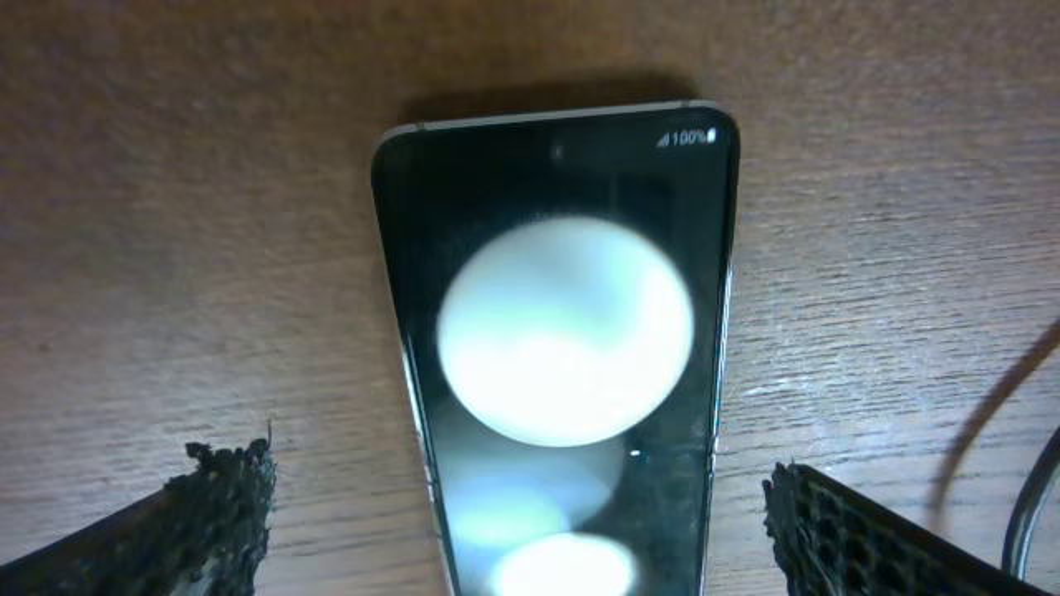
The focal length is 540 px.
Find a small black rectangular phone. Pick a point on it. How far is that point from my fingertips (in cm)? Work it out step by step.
Where the fingertips would meet: at (525, 489), depth ≈ 9.5 cm
Small black rectangular phone: at (557, 212), depth ≈ 10.9 cm
Forward = object depth − fingertip depth = 10.9 − 9.5 = 1.4 cm
Right of the fingertips ≈ 0.6 cm
Down from the fingertips ≈ -5.1 cm
Distance = √(forward² + right² + down²) = √(1.4² + 0.6² + (-5.1)²) = 5.3 cm
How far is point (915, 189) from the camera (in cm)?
12.0
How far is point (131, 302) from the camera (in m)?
0.120
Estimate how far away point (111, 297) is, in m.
0.119
